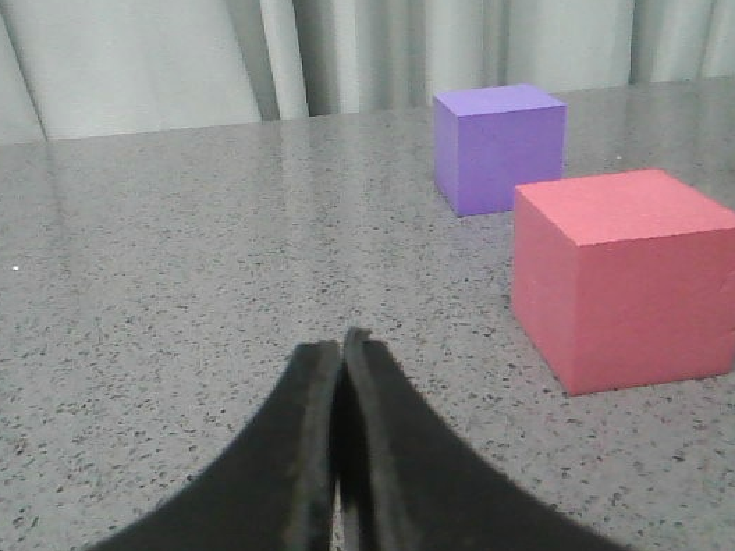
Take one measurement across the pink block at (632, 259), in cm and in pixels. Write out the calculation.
Physical size ≈ 8.1 cm
Opposite edges: (622, 172), (647, 382)
Size in the image = √((647 - 622)² + (382 - 172)²) = 211 px
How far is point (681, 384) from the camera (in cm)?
24.2
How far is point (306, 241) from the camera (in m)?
0.381
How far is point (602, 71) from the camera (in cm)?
64.9
